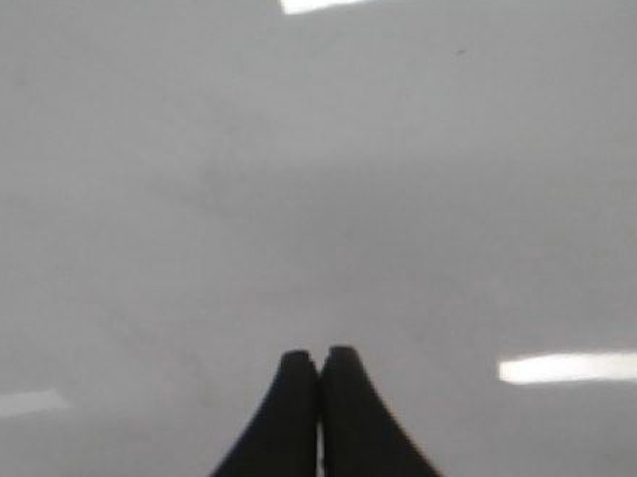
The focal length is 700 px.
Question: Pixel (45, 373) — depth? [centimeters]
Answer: 19.7 centimeters

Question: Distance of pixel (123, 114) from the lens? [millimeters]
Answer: 194 millimeters

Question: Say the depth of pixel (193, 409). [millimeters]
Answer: 189 millimeters

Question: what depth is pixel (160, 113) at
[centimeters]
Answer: 19.2 centimeters

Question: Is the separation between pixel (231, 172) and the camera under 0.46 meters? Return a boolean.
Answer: true

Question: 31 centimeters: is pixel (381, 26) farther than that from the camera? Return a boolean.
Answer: false

